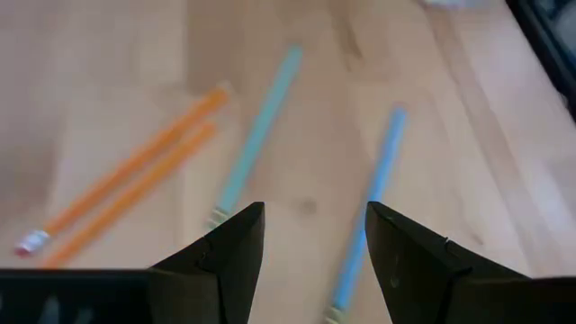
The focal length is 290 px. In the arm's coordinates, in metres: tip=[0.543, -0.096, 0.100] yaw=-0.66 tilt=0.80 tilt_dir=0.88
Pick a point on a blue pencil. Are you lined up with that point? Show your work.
Blue pencil: at (351, 269)
Going straight down, the gripper lands at: (302, 255)
Offset right in the image: about 0.032 m
Offset up in the image: about -0.010 m
Image right, in the arm's axes = (cos(yaw), sin(yaw)) = (cos(-0.66), sin(-0.66)) = (0.790, -0.613)
Image up, in the arm's axes = (-sin(yaw), cos(yaw)) = (0.613, 0.790)
Move = offset right * image right + offset up * image up = 0.032 * (0.790, -0.613) + (-0.010) * (0.613, 0.790) = (0.019, -0.028) m
Target = tip + move = (0.543, -0.096) + (0.019, -0.028) = (0.562, -0.124) m
Length of the move = sqrt(0.019^2 + (-0.028)^2) = 0.034 m
Lined up (within 0.02 m)? 0.034 >= 0.02, so no
